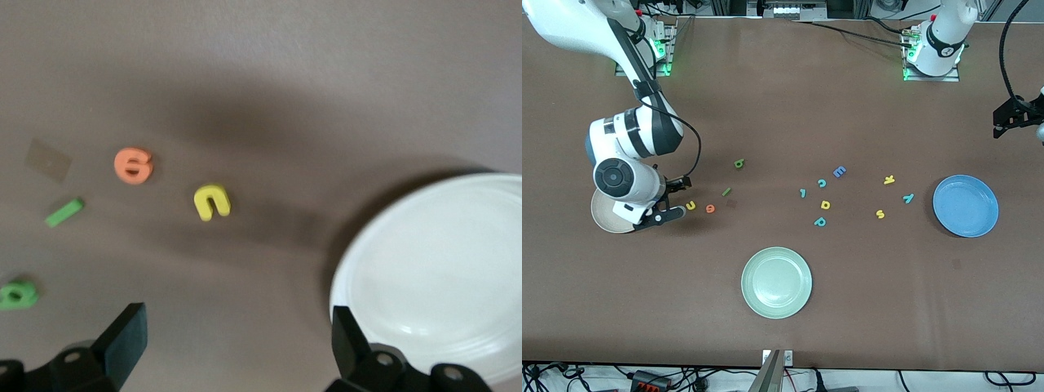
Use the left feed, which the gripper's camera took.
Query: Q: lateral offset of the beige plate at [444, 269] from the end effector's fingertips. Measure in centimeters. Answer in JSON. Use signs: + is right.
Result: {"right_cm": 15.8}
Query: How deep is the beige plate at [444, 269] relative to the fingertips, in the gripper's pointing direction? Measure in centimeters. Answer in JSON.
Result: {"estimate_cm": 8.8}
